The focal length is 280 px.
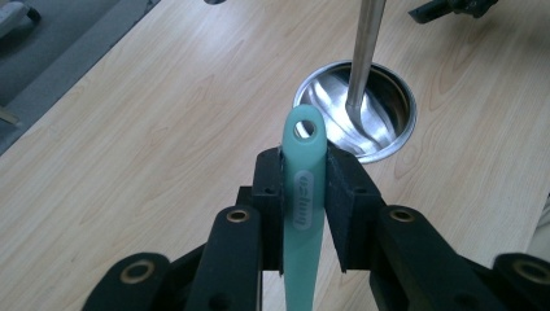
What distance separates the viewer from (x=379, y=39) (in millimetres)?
384

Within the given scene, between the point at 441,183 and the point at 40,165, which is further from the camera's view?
the point at 40,165

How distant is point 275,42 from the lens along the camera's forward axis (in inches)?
16.09

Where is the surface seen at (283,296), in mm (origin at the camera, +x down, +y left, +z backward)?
(139, -8, -278)

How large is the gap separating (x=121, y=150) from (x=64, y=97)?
5.89 inches

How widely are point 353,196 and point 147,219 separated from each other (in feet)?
1.034

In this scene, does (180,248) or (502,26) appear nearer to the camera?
(180,248)

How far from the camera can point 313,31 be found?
1.332 ft

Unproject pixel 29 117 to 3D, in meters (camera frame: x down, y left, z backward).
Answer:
(-0.168, 1.074, -1.218)

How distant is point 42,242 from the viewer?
339 millimetres

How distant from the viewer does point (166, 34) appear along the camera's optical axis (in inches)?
17.57

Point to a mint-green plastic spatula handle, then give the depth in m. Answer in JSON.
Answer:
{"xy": [302, 214], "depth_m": 0.116}

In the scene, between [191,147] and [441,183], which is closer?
[441,183]

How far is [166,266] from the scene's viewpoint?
5.9 centimetres

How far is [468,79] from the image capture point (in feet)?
1.125

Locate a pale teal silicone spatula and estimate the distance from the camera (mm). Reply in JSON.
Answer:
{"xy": [302, 195], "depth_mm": 111}

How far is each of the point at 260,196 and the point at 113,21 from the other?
5.504 feet

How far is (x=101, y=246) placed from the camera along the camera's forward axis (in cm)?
32.7

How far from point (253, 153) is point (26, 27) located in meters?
1.813
